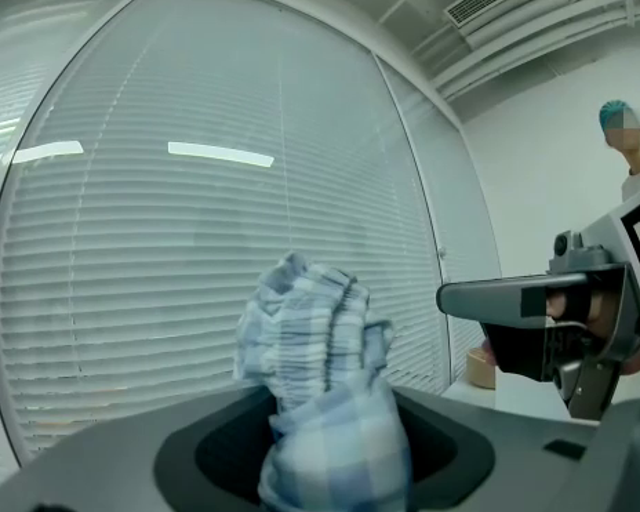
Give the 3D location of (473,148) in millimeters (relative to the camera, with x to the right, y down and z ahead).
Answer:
(1278, -960, 1455)

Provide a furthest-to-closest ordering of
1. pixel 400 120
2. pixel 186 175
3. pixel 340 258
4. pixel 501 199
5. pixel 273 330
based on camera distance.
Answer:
pixel 501 199
pixel 400 120
pixel 340 258
pixel 186 175
pixel 273 330

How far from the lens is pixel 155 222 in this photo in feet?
0.84

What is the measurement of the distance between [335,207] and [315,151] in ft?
0.47

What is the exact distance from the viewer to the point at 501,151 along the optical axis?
1283mm

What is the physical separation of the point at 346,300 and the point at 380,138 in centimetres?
69.8

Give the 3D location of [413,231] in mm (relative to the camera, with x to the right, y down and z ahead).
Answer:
(285, -82, 611)

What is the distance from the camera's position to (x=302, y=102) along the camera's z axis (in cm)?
48.4

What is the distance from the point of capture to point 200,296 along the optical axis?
26.6cm

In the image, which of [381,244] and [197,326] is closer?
[197,326]

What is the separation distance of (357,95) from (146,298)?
2.709ft

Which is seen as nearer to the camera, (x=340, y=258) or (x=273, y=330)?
(x=273, y=330)

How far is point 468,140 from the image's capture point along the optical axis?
147.5 cm

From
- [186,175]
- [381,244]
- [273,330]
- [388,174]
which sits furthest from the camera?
[388,174]

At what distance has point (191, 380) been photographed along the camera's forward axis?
22.4cm

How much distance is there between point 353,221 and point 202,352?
392 millimetres

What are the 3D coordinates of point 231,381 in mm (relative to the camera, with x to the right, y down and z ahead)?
(-130, 176, 250)

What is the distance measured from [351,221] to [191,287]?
0.34 metres

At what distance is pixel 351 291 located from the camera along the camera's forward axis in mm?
110

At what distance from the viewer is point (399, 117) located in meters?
0.78

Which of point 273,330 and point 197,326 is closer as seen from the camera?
point 273,330

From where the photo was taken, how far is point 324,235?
417mm

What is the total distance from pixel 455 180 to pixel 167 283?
1.28m
